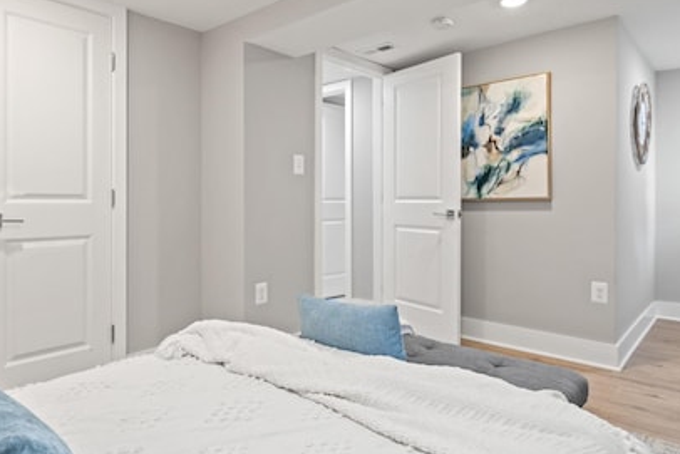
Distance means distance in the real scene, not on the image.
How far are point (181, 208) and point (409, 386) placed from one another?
7.79ft

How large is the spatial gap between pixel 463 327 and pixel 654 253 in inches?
86.2

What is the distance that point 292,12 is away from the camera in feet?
9.07

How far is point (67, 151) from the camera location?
8.97 feet

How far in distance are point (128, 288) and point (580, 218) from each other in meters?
2.97

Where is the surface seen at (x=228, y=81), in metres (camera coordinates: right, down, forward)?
(-0.70, -0.92, 3.17)

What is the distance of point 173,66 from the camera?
10.5 ft

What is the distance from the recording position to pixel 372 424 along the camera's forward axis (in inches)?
44.2

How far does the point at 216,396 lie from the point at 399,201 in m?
2.97

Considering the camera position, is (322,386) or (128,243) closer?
(322,386)

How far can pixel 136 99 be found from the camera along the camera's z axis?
3.02 m

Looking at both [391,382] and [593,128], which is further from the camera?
[593,128]

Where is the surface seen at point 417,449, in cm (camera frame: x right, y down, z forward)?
(16, 46, 103)

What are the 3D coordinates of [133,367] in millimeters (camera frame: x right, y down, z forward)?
(-647, 441, 1571)

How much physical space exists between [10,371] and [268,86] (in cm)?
215

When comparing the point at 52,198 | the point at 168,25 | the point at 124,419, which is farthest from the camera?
the point at 168,25

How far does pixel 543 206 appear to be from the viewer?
3610 millimetres

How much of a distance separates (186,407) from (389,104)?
11.1 ft

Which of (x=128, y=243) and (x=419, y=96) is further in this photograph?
(x=419, y=96)

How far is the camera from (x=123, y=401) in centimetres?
129

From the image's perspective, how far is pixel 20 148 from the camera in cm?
258

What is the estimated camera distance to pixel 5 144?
2531 mm

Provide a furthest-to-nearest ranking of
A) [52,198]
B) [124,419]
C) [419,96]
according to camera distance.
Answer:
[419,96] → [52,198] → [124,419]
